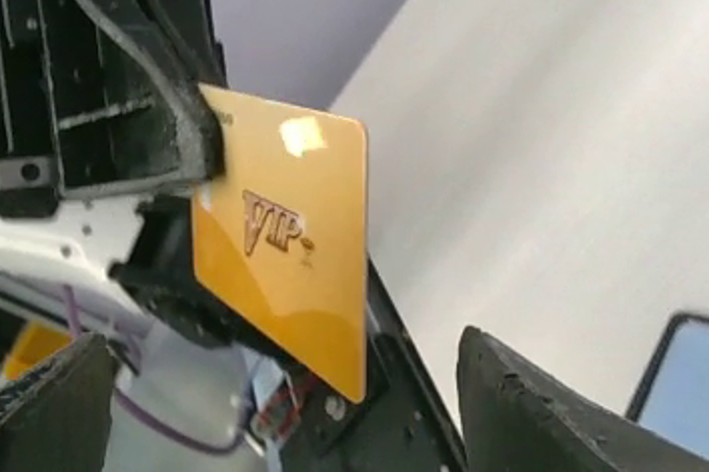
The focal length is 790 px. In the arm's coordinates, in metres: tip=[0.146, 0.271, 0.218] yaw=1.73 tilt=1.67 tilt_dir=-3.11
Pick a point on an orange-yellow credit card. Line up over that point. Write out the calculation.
Orange-yellow credit card: at (281, 225)
Spot straight below the gripper: (338, 376)
Offset right in the image ≈ 0.003 m
Offset up in the image ≈ 0.031 m
Image right, in the arm's axes = (cos(yaw), sin(yaw)) = (cos(1.73), sin(1.73)) = (-0.159, 0.987)
Image up, in the arm's axes = (-sin(yaw), cos(yaw)) = (-0.987, -0.159)
Move = offset right × image right + offset up × image up = 0.003 × (-0.159, 0.987) + 0.031 × (-0.987, -0.159) = (-0.031, -0.002) m
Goal = tip + move = (0.146, 0.271) + (-0.031, -0.002) = (0.115, 0.269) m
Length of the move = √((-0.031)² + (-0.002)²) = 0.031 m
Lined up to begin with (within 0.02 m)? 0.031 ≥ 0.02, so no
